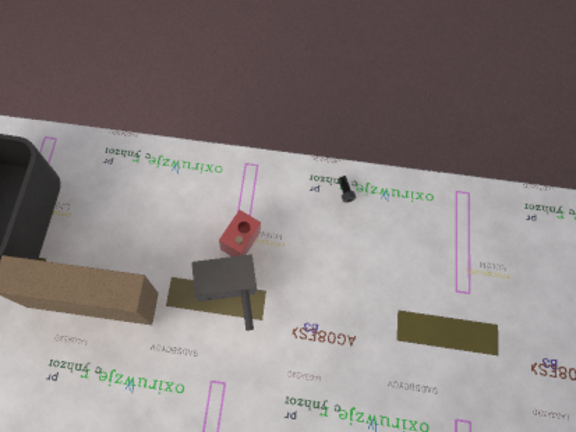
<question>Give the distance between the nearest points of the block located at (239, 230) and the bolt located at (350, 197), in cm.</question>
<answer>about 15.5 centimeters</answer>
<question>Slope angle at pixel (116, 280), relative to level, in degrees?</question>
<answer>about 0°</answer>
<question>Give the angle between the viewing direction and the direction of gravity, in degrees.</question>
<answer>about 19°</answer>
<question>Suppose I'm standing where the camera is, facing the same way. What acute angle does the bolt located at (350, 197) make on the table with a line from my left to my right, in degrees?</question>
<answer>about 75°</answer>
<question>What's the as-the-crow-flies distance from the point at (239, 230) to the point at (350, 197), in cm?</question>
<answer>about 20.3 centimeters</answer>
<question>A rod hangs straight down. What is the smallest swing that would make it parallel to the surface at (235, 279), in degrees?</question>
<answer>about 90°</answer>
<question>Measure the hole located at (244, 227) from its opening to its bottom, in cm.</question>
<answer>about 2.6 centimeters</answer>
